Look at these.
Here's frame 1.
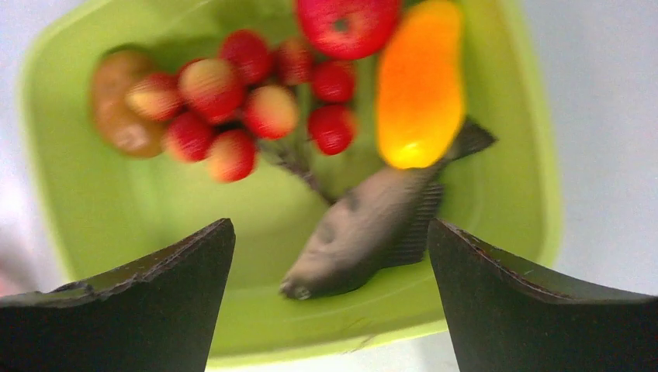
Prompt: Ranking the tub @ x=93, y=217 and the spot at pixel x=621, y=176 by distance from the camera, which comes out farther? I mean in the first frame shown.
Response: tub @ x=93, y=217

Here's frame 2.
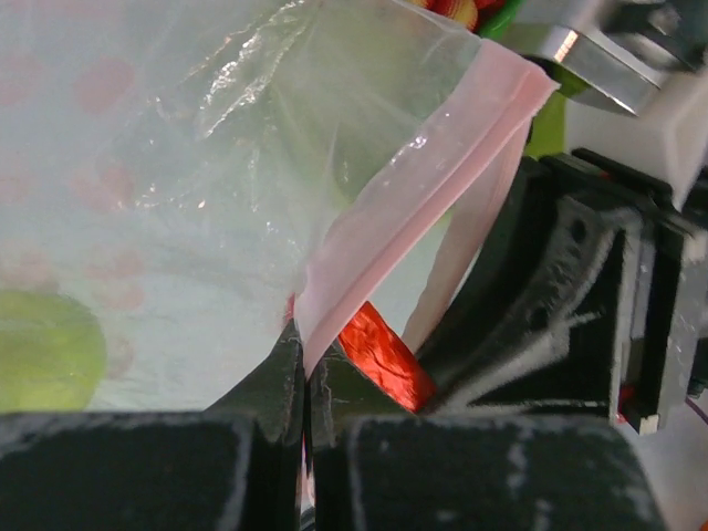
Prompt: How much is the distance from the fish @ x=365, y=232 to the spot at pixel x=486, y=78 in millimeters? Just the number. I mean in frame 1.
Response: 137

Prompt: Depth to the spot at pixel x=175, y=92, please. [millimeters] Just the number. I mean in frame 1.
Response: 250

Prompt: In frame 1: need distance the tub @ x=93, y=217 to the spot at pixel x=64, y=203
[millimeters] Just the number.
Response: 25

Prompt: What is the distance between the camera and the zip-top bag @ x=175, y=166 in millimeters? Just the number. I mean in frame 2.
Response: 329

